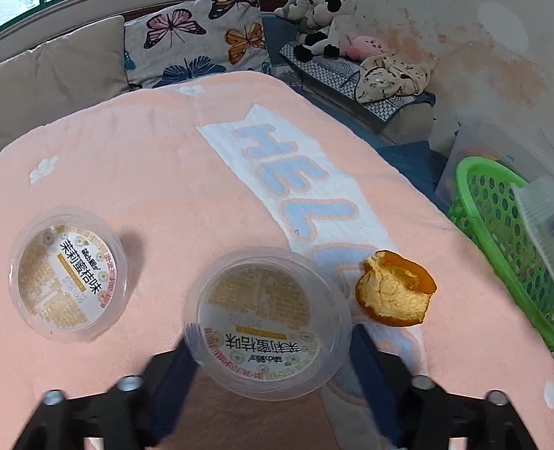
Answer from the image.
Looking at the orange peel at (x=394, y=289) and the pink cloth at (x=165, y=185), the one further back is the pink cloth.
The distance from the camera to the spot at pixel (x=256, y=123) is 0.287 meters.
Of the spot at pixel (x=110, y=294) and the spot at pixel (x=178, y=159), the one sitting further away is the spot at pixel (x=178, y=159).
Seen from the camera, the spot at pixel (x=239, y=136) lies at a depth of 0.266 meters.
